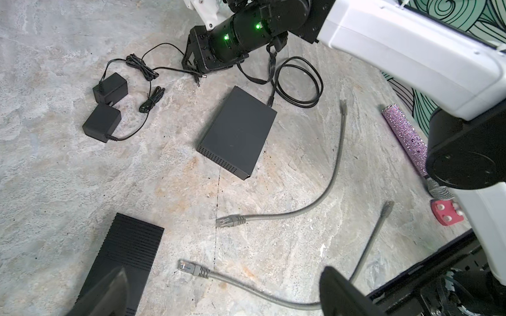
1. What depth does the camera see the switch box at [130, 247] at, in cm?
26.9 cm.
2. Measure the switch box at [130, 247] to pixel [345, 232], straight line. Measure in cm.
37.1 cm.
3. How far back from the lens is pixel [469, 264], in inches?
21.0 in.
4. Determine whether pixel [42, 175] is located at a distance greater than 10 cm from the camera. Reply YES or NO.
YES.
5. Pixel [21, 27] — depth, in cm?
34.3 cm.
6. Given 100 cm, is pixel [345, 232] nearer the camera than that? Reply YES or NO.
YES.
